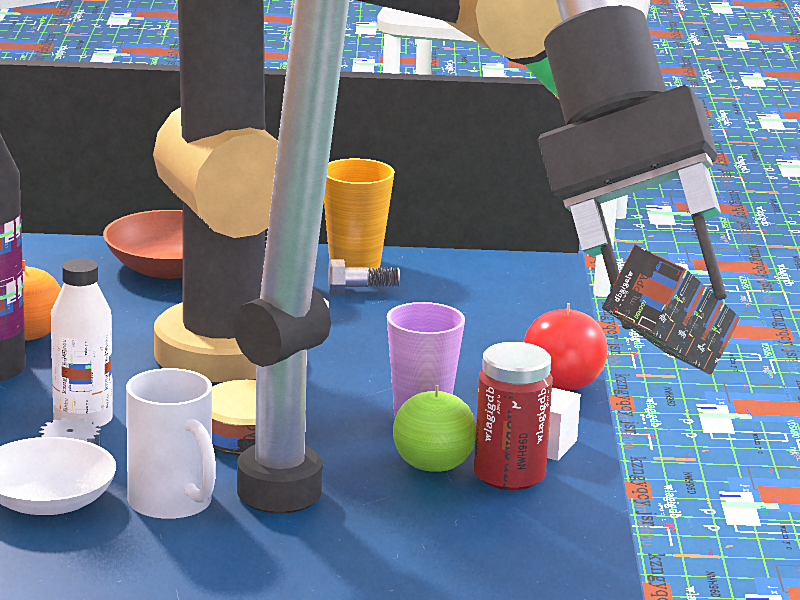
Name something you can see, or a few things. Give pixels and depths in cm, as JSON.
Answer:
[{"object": "bottle", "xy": [81, 346], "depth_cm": 195.7}, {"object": "bowl", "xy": [53, 474], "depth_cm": 189.7}]

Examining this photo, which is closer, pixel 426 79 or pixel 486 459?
pixel 486 459

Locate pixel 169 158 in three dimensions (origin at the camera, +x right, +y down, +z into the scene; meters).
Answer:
(-0.205, -0.126, 2.051)

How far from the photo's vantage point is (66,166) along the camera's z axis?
256.0cm

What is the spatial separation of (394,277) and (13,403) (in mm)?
433

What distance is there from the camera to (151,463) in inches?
72.04

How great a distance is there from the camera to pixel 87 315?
6.398 ft

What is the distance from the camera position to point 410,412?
191.4 centimetres

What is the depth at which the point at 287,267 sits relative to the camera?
5.850 ft

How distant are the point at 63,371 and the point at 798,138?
9.923 ft

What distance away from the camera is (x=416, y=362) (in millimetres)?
1976

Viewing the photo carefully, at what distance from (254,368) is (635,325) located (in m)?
0.66

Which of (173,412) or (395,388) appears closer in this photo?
(173,412)

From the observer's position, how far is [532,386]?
6.153 feet

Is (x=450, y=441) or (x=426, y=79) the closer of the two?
(x=450, y=441)

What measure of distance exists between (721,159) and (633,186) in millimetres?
3079

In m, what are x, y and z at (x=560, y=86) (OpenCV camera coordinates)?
(0.111, -0.148, 1.598)

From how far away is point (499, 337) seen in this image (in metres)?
2.20
